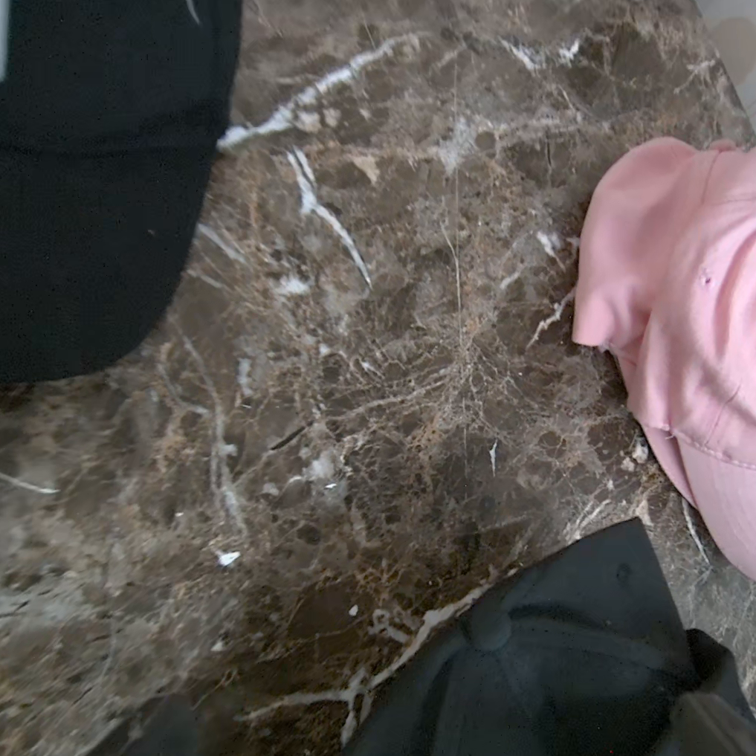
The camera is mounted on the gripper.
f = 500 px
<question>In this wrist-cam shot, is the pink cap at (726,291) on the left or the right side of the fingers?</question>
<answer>Right</answer>
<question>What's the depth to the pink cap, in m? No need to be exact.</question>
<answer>0.26 m</answer>
